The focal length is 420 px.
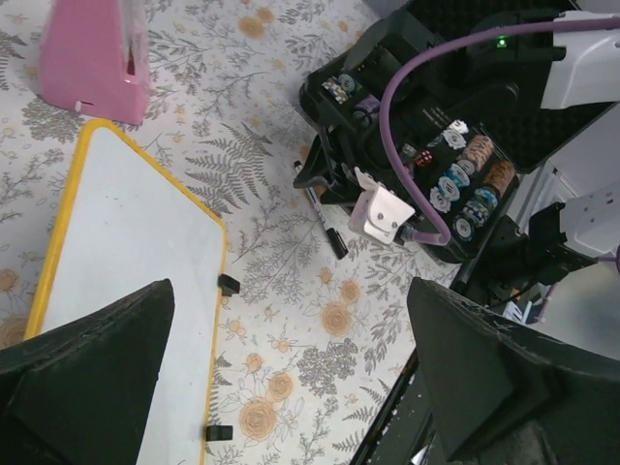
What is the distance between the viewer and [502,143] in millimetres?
682

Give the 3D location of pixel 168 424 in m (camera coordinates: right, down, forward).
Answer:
(-0.113, 0.153, 0.325)

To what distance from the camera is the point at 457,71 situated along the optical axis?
36.4 centimetres

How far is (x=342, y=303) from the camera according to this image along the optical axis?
1.704 ft

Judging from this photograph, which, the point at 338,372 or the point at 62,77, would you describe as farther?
the point at 338,372

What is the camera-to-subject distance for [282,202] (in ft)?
1.739

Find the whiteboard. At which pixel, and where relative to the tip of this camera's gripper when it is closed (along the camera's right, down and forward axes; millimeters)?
(126,253), offset (-123, -6, 141)

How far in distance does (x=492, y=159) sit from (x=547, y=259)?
18.7 cm

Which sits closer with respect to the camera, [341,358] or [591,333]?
[341,358]

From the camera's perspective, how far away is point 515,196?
0.752 m

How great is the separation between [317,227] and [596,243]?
0.332m

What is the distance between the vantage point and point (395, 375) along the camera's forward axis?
518 millimetres

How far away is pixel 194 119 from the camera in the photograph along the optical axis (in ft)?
1.689

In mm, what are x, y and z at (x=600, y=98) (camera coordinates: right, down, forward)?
(232, -108, 339)

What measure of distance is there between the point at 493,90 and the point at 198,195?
0.321 m

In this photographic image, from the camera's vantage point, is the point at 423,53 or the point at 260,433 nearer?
the point at 423,53

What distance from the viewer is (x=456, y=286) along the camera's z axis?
2.015 ft

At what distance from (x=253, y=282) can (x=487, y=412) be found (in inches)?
16.04
